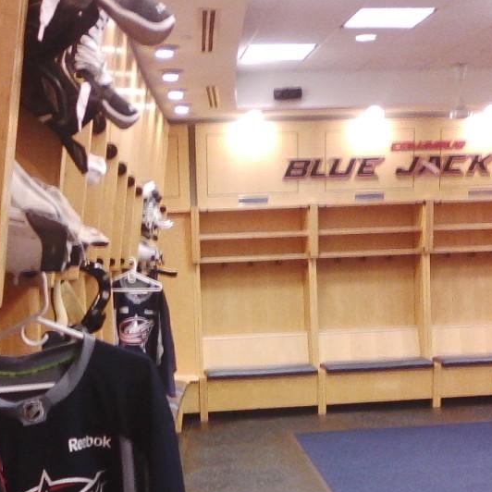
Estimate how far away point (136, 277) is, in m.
4.004
